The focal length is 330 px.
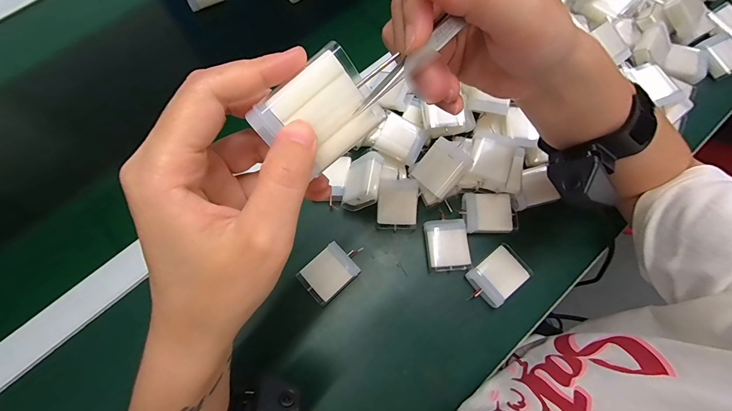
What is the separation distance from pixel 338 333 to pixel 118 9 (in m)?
1.312

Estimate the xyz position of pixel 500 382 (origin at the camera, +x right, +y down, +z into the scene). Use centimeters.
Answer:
(11.8, 15.6, 28.8)

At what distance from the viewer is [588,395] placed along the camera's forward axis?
0.750 ft

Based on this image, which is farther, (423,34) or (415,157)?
(415,157)

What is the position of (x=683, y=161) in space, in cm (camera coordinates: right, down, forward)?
(26.5, -3.7, 27.4)

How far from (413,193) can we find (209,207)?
229 millimetres

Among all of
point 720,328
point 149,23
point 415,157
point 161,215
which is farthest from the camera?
point 149,23

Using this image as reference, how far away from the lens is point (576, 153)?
25.3cm

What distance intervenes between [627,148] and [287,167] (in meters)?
0.258

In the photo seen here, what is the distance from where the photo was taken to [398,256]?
0.342 metres

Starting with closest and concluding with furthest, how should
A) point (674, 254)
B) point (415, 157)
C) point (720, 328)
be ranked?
point (720, 328)
point (674, 254)
point (415, 157)

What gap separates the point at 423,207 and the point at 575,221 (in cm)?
15.7

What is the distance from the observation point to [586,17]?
38.1cm

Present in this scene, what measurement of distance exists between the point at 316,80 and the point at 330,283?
0.727ft

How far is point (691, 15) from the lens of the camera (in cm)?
38.4

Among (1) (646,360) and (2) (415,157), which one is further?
(2) (415,157)

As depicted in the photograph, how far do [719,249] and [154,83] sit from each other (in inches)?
58.65

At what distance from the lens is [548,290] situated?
0.335m

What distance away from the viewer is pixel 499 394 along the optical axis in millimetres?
282

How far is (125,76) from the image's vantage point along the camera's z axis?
3.831 ft

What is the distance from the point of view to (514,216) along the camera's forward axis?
0.339m

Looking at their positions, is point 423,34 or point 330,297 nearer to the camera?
point 423,34

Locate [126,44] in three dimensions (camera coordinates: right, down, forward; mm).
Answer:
(-815, -549, 1115)
